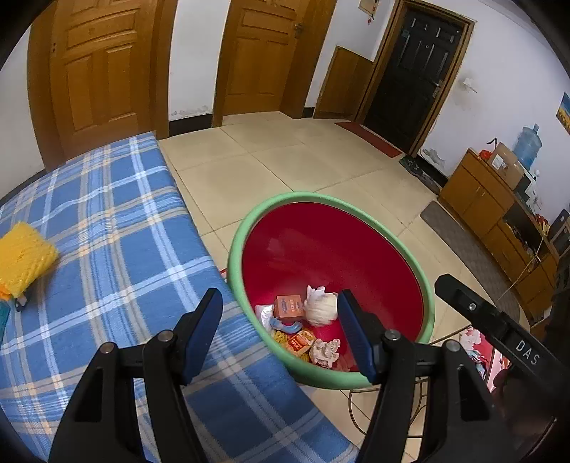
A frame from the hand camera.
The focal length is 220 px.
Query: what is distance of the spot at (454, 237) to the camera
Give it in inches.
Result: 51.0 in
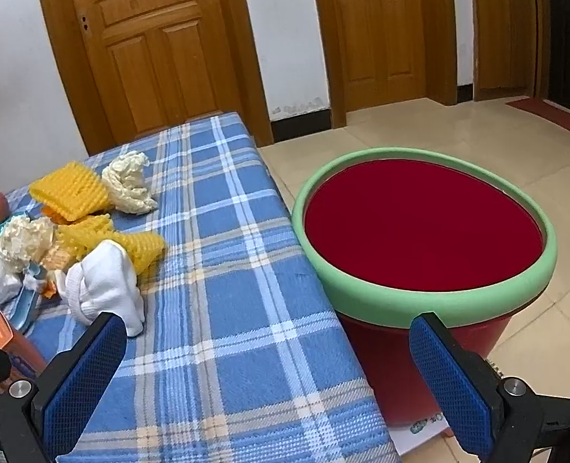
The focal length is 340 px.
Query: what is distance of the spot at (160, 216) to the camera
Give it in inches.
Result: 11.9 in
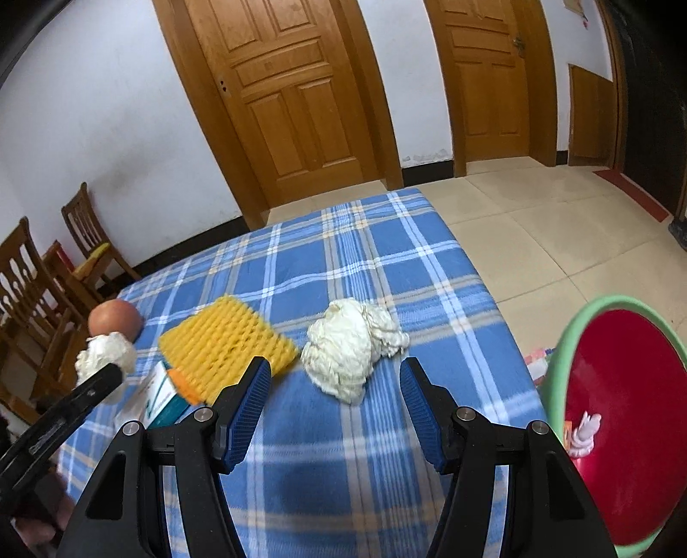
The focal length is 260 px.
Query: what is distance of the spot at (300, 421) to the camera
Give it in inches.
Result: 6.1 in
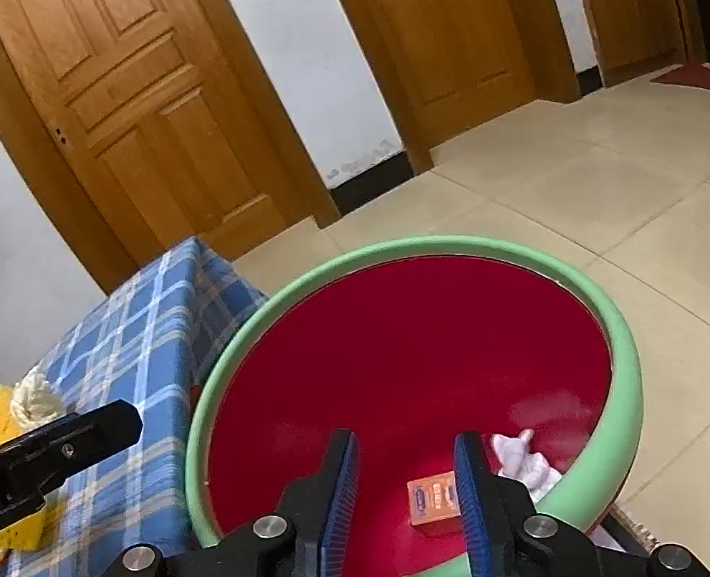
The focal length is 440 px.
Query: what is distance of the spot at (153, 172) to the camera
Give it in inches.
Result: 66.0 in
